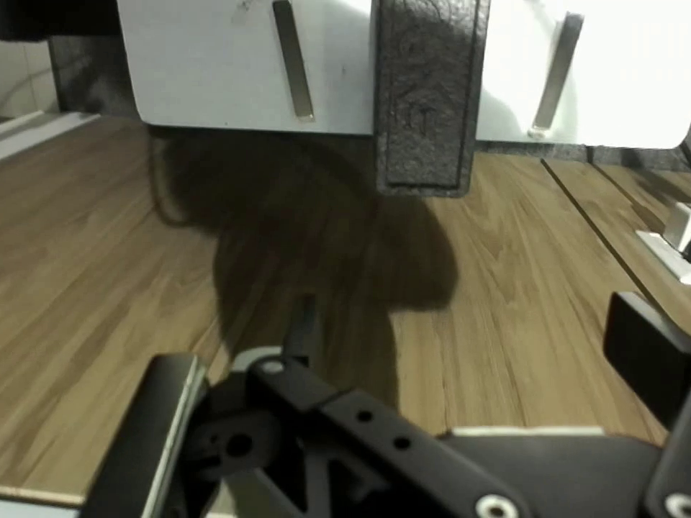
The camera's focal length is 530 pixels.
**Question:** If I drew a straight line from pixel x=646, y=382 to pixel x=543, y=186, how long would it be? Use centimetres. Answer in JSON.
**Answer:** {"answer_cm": 80.1}

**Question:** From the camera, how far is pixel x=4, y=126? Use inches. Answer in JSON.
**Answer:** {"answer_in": 42.1}

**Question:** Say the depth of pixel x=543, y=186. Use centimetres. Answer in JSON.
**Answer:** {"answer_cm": 87.8}

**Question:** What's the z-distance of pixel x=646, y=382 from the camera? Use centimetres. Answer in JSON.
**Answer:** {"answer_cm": 13.5}

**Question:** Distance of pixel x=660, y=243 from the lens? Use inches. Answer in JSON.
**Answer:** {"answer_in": 26.8}

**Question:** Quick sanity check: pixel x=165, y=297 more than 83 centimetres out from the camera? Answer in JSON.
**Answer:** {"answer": false}

